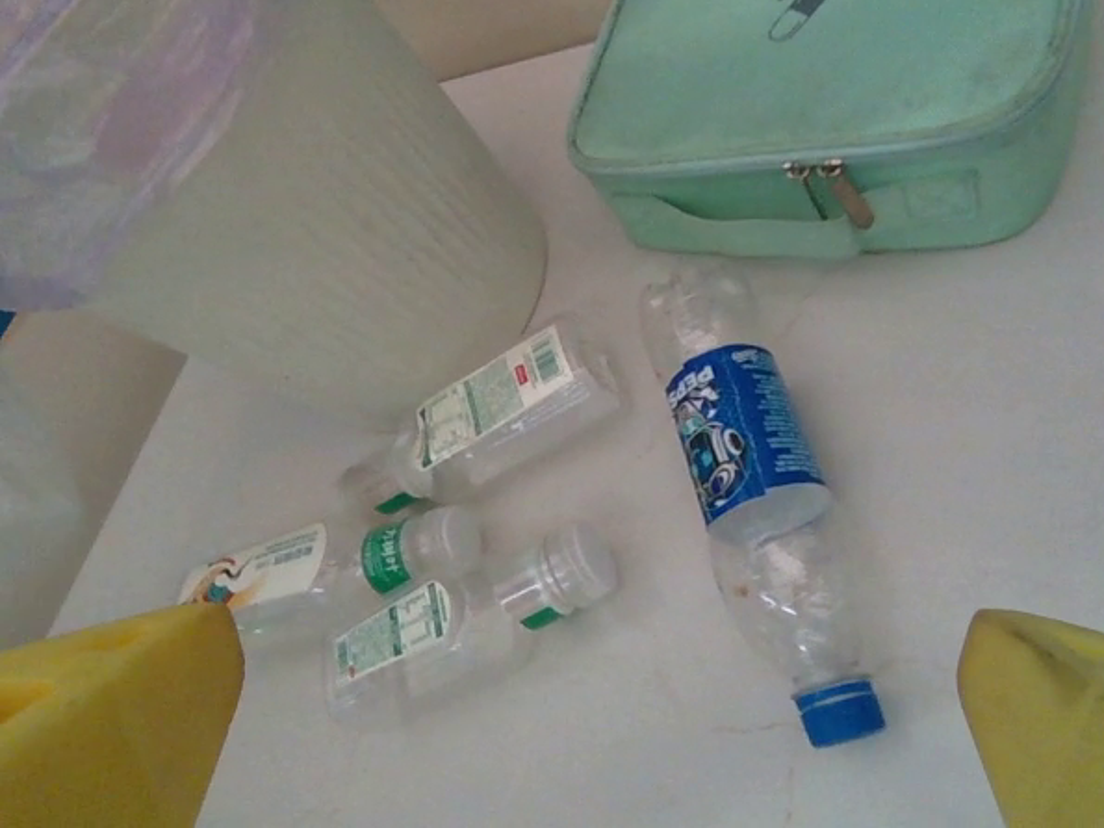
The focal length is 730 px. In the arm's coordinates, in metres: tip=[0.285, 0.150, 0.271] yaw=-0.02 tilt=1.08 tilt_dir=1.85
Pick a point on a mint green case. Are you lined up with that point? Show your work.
Mint green case: pixel (793, 95)
Spot straight below the gripper: (908, 756)
Offset right in the image ≈ 0.017 m (measured in the arm's xy plane; from this camera angle, the point appears left of the landing spot)
Offset up in the image ≈ 0.285 m
Image right, in the arm's axes = (cos(yaw), sin(yaw)) = (cos(-0.02), sin(-0.02)) = (1.000, -0.020)
Image up, in the arm's axes = (-sin(yaw), cos(yaw)) = (0.020, 1.000)
Move = offset right * image right + offset up * image up = 0.017 * (1.000, -0.020) + 0.285 * (0.020, 1.000) = (0.023, 0.285) m
Goal = tip + move = (0.285, 0.150) + (0.023, 0.285) = (0.308, 0.435) m
Distance to move = sqrt(0.023^2 + 0.285^2) = 0.286 m
Lined up (within 0.02 m)? 0.286 >= 0.02, so no
